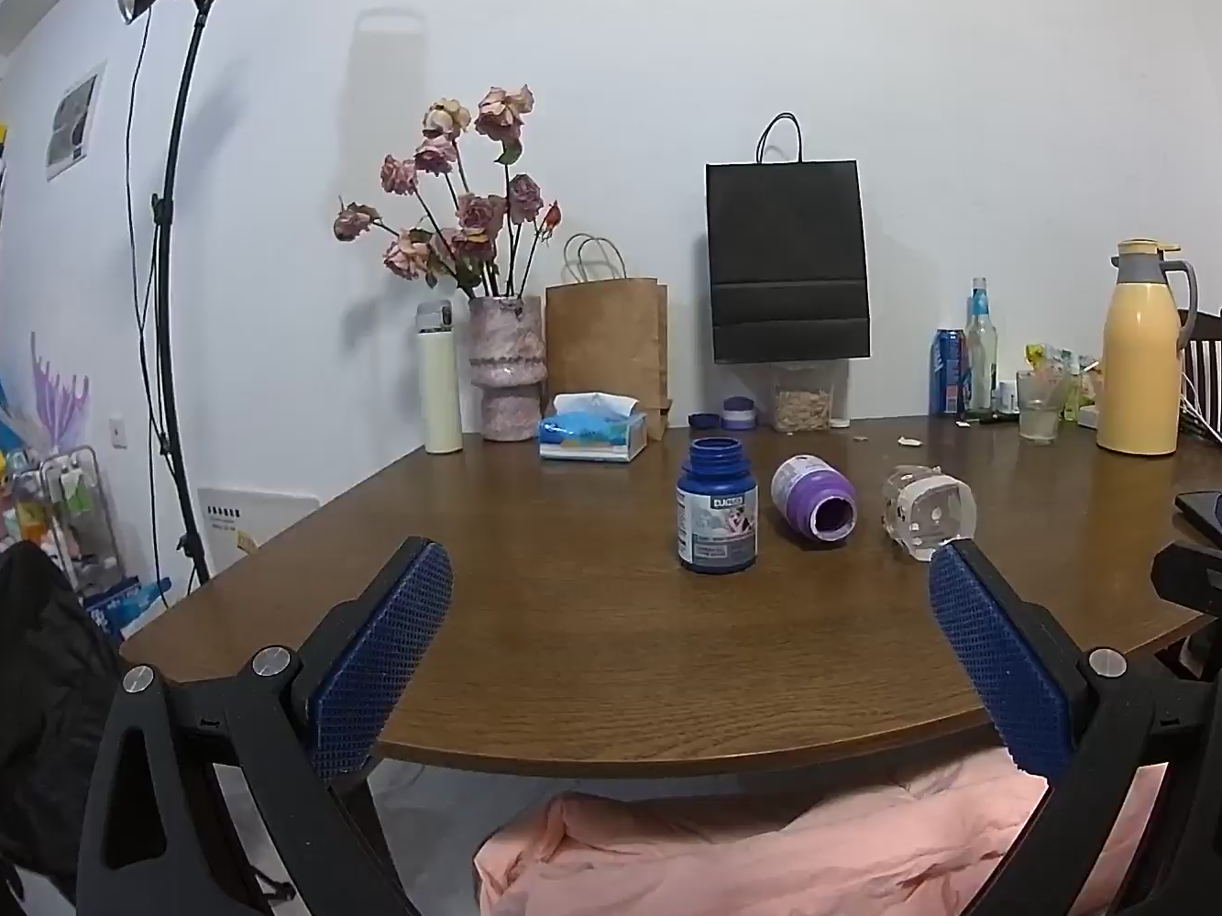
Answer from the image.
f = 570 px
Q: Which direction, right or left, gets the flower vase over to the purple jar at pixel (817, 501)?
A: right
Q: To get the tissue box at pixel (594, 432) over to the purple jar at pixel (817, 501), would it have to move closer to the camera or farther from the camera?
A: closer
Q: Compared with 16 centimetres, is the purple jar at pixel (817, 501) wider? Yes or no?
A: no
Q: is the flower vase down or up from the open blue jar at pixel (716, 519) in the frame
A: up
Q: Looking through the camera, how would the open blue jar at pixel (716, 519) have to move, left/right, up/down and forward/back, to end up at the purple jar at pixel (817, 501)? Answer in cm.
A: 8.4 right, 0.5 up and 3.4 forward
Q: Does the tissue box at pixel (594, 432) appear to the left or to the right of the purple jar at pixel (817, 501) in the frame?
A: left
Q: Would you say the purple jar at pixel (817, 501) is farther from the viewer than the flower vase, or closer to the viewer?
A: closer
